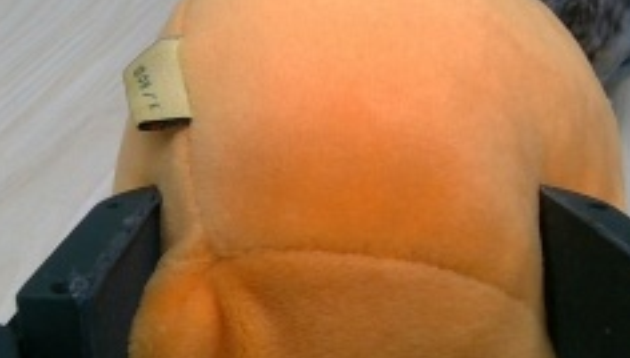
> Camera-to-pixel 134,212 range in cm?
About 8.6 cm
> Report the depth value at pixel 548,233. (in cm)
About 9.1 cm
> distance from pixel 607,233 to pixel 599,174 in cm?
About 3.5 cm
